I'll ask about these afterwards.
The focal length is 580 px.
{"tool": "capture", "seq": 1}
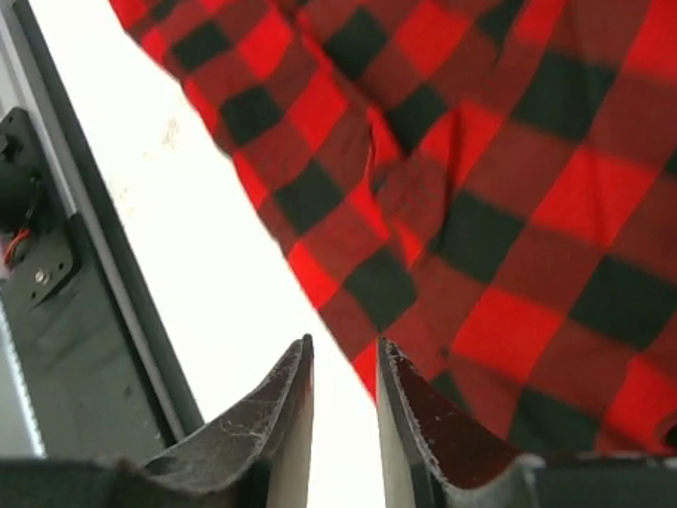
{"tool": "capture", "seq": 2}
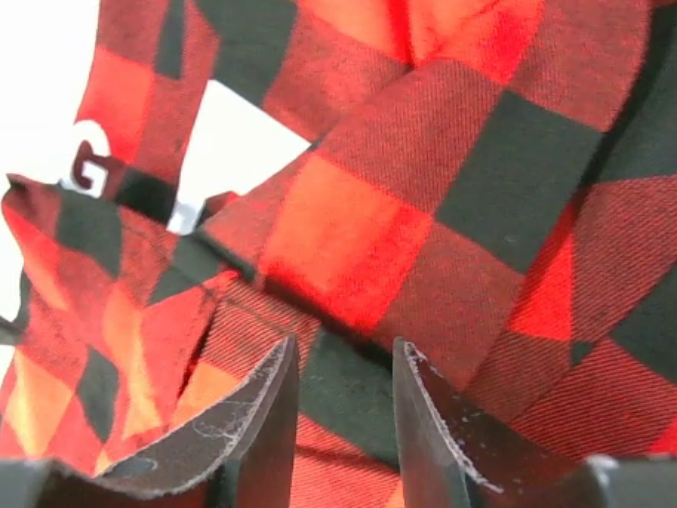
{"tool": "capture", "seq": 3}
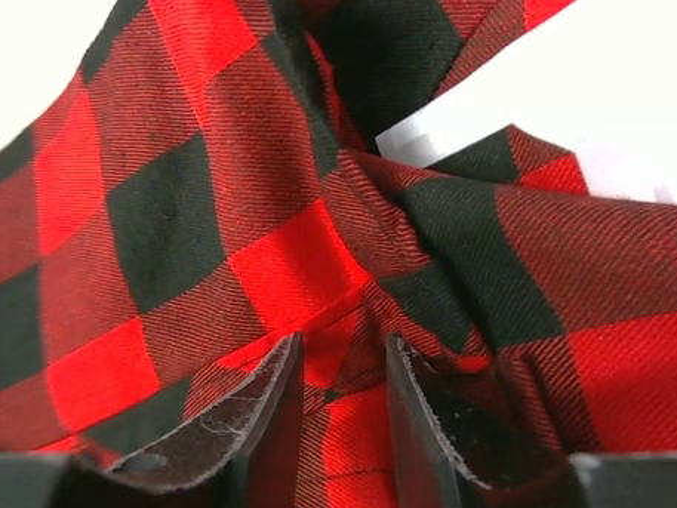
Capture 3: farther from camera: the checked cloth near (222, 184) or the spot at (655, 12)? checked cloth near (222, 184)
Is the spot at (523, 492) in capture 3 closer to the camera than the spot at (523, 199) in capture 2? Yes
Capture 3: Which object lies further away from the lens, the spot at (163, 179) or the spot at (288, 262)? spot at (163, 179)
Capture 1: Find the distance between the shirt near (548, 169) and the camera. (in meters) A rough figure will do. 0.28
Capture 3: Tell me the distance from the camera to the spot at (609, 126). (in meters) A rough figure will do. 0.11
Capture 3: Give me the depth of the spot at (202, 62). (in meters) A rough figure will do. 0.15
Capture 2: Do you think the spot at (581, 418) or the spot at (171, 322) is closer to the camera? spot at (581, 418)
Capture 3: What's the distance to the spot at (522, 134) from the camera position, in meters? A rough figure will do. 0.12
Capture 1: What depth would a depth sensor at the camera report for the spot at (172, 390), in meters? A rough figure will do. 0.41
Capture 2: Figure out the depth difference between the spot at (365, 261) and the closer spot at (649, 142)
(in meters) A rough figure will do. 0.02
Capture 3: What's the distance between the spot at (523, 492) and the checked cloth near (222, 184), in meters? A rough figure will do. 0.12
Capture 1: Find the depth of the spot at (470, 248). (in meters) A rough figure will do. 0.29
